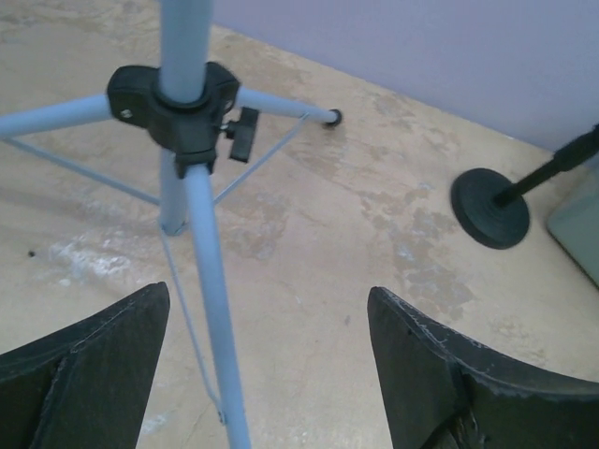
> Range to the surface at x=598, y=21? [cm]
44.7 cm or so.
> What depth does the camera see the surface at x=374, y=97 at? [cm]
It's roughly 54.4 cm from the lens.
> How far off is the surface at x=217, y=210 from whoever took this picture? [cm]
About 40.4 cm from the camera.
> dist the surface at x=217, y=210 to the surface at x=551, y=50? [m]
About 0.434 m, straight-line.
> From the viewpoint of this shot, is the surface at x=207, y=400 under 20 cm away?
no
